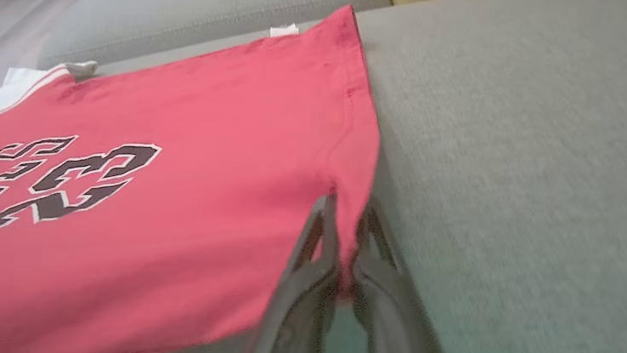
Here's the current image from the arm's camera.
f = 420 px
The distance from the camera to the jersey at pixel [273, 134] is 0.245 metres.
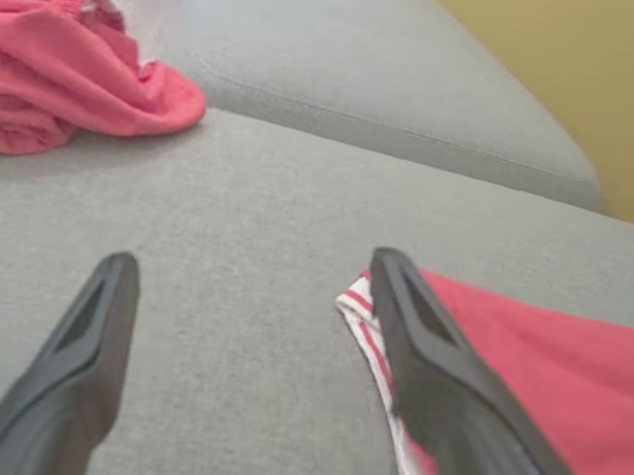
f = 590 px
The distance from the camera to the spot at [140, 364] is 0.226 metres.
